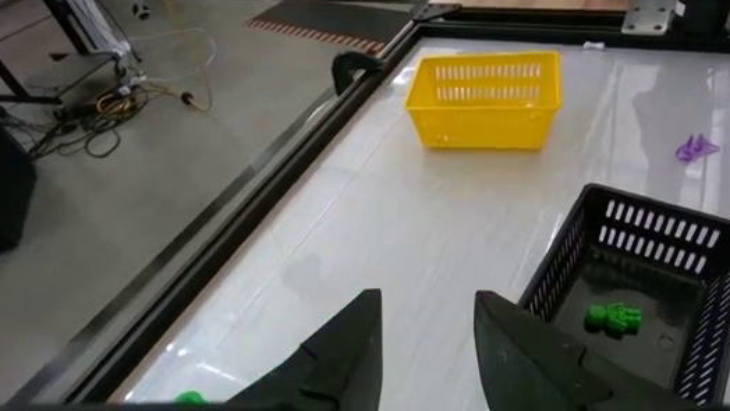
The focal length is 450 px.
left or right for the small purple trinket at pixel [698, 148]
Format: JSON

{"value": "right"}

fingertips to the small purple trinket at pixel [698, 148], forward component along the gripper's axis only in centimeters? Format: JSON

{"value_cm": 33.0}

